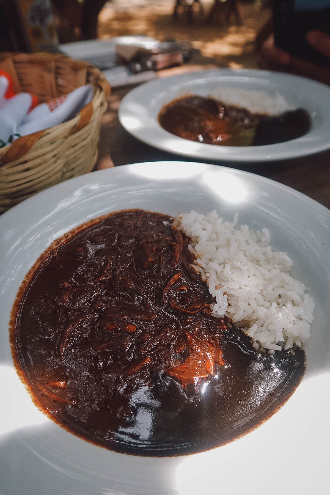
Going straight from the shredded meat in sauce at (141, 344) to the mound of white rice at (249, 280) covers 0.077 m.
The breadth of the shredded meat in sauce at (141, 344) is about 0.146 m.
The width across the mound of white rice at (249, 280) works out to 0.056 m.
